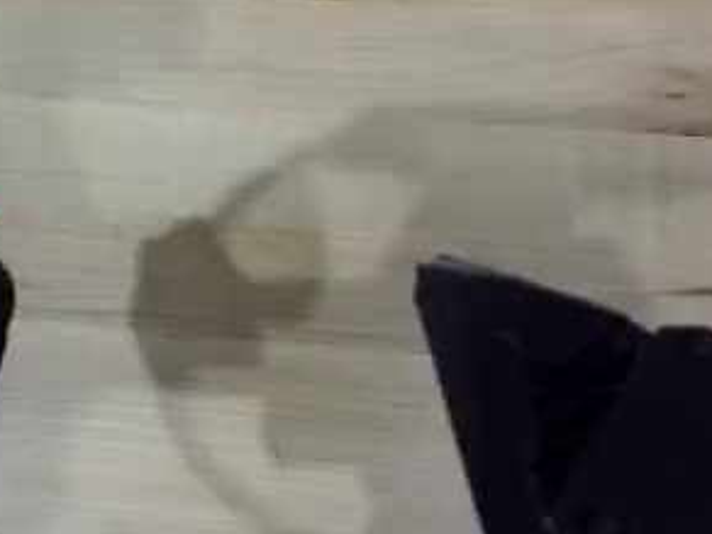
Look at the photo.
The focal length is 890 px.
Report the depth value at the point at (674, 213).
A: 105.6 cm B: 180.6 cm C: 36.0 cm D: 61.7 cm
C: 36.0 cm
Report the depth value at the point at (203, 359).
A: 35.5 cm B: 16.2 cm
A: 35.5 cm
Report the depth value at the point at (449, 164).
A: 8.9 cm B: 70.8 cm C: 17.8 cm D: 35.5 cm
D: 35.5 cm
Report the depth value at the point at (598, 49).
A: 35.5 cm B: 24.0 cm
A: 35.5 cm
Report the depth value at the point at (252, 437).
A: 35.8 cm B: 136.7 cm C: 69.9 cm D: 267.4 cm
A: 35.8 cm
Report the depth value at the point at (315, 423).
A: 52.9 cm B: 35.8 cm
B: 35.8 cm
